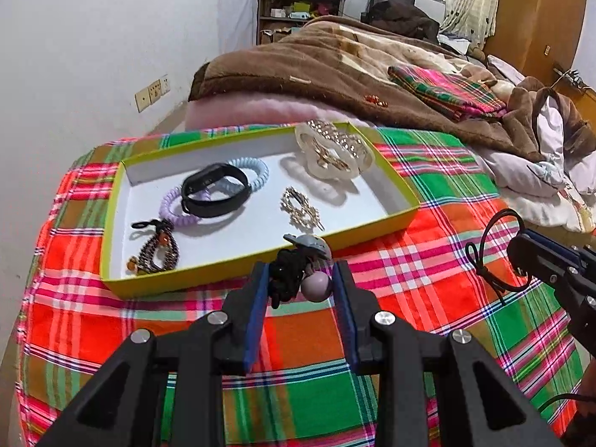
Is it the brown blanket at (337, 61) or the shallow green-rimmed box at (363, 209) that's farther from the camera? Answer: brown blanket
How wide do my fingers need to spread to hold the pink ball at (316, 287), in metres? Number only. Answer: 0.014
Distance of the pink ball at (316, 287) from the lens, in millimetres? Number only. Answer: 112
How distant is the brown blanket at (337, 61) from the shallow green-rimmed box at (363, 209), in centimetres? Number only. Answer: 48.6
